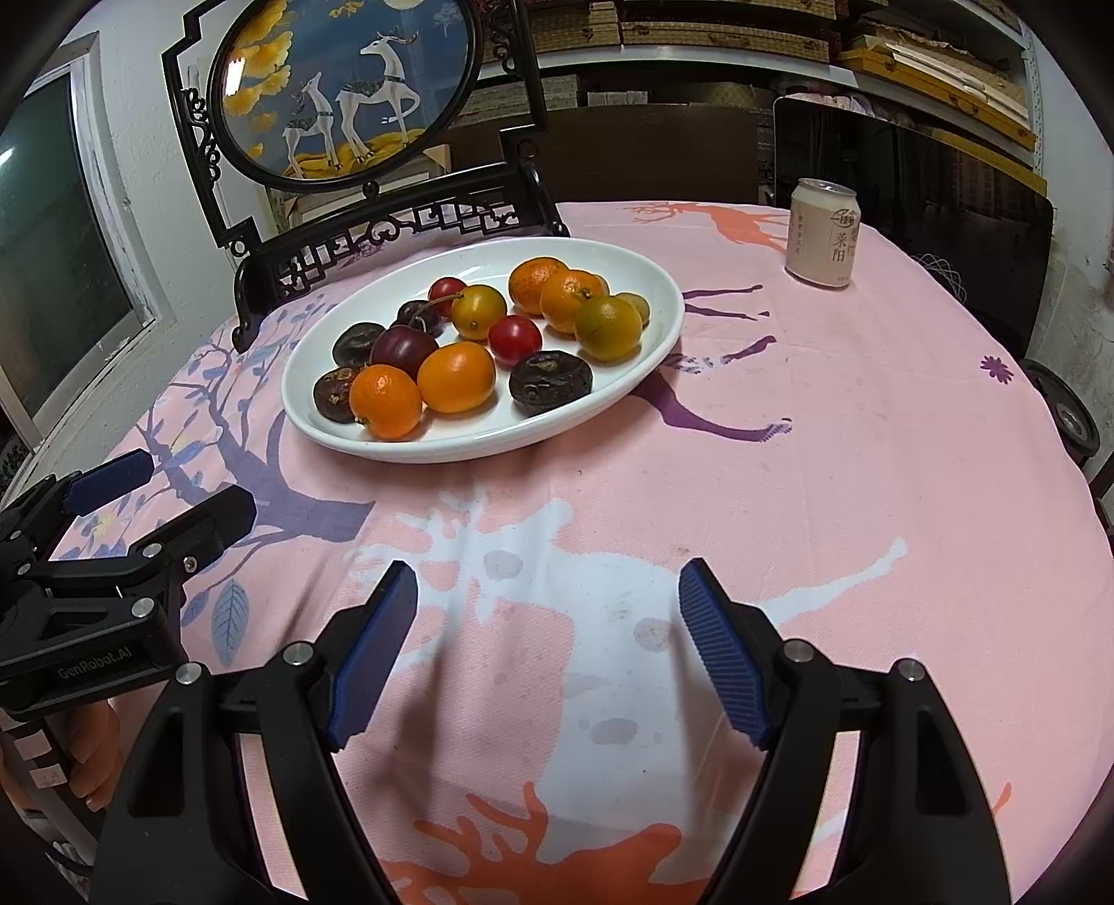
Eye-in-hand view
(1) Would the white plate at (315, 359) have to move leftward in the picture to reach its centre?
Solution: No
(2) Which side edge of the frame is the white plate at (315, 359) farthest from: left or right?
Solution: Right
